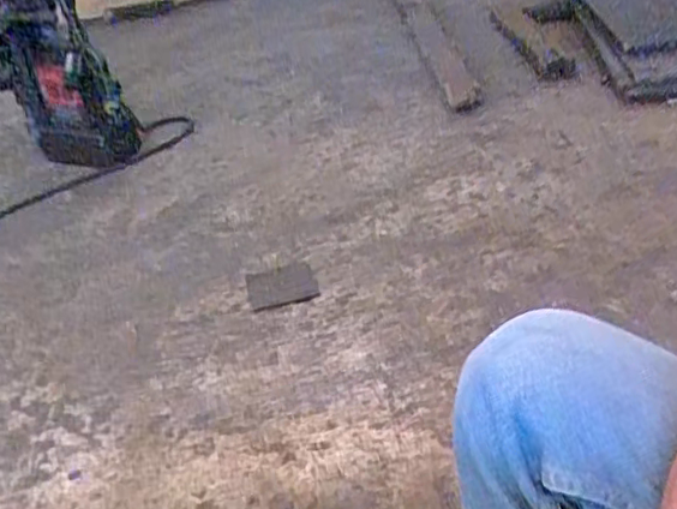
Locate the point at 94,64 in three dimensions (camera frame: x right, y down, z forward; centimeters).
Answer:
(-46.4, -36.2, 133.7)

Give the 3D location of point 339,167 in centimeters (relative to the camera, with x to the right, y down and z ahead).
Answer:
(0.1, -18.6, 150.1)

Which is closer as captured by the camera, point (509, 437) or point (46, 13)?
point (509, 437)

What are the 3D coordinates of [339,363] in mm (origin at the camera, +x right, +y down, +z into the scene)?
(1, 162, 1047)

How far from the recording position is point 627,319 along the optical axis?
111.1 cm

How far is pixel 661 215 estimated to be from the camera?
4.373 ft

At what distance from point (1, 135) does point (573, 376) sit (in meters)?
1.611

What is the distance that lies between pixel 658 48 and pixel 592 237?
0.863m

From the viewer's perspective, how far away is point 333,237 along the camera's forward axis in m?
1.318

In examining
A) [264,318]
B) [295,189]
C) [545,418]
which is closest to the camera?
[545,418]

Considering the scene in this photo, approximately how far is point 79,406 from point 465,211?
786mm

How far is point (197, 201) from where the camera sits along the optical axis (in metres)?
1.409

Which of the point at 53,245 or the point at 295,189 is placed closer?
the point at 53,245

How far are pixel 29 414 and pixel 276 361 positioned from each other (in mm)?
364

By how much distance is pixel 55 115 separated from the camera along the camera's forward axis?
1486 millimetres

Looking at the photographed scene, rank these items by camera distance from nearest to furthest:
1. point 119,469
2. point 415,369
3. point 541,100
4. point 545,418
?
point 545,418, point 119,469, point 415,369, point 541,100

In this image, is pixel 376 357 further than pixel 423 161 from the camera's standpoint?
No

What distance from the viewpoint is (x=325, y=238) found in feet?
4.304

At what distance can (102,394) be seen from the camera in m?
1.032

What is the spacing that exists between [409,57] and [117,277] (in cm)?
126.1

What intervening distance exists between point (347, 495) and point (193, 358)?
349 millimetres

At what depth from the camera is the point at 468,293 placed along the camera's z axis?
3.819 ft

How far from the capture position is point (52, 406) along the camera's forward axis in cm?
102.4
